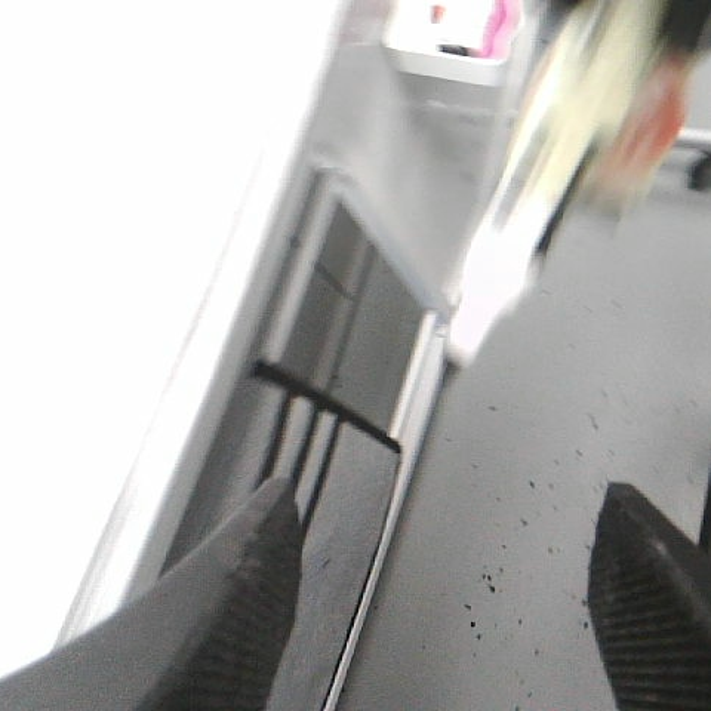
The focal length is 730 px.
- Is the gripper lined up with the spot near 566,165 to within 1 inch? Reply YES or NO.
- NO.
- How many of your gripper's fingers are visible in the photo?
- Two
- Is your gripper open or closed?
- Your gripper is open, with a wide gap between its fingers.
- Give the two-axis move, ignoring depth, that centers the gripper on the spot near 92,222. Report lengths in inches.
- Left: 5 inches / up: 0 inches.
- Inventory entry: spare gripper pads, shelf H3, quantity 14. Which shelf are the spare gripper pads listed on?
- Shelf H3
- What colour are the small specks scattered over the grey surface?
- Black
